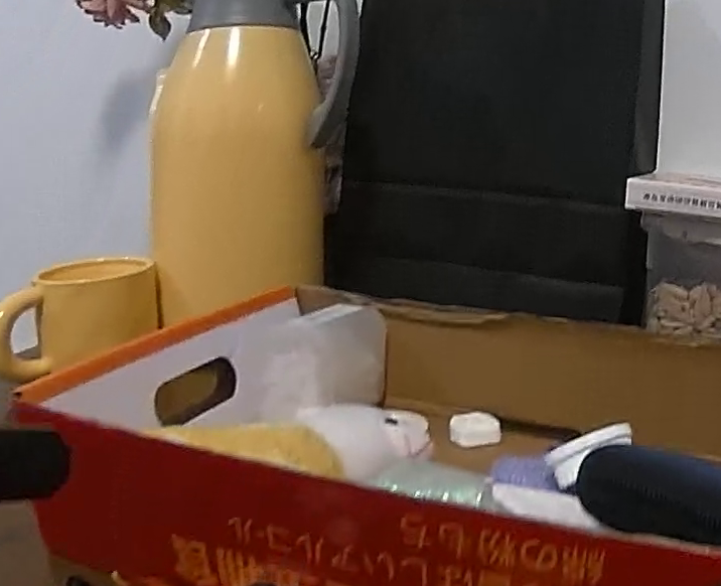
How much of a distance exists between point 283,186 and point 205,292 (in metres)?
0.10

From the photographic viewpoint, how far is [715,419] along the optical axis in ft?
1.21

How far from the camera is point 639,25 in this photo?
1.635ft

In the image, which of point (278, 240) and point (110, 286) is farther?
point (278, 240)

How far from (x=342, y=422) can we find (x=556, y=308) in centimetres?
30.7

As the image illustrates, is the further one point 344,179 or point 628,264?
point 344,179

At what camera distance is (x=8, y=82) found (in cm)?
105.6

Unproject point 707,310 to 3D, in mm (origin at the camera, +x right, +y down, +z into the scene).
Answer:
(246, 8, 496)

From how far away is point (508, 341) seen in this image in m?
0.42

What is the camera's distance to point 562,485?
0.31 m

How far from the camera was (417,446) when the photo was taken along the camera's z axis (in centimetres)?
31.7

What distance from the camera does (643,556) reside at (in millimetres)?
173

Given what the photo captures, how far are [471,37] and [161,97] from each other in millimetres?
248

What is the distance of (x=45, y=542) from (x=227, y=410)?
13.1 centimetres

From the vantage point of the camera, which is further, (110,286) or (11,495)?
(110,286)

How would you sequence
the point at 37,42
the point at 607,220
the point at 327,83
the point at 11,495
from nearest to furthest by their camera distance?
the point at 11,495, the point at 607,220, the point at 327,83, the point at 37,42

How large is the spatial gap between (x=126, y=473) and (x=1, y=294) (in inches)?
40.37

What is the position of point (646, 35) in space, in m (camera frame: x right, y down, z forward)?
(0.202, -0.200, 0.510)

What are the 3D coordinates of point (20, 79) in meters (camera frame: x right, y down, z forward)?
(-0.533, -0.338, 1.039)

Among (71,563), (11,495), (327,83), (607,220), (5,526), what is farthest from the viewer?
(327,83)

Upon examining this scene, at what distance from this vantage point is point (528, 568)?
189 mm

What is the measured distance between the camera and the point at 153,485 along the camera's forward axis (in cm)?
25.0
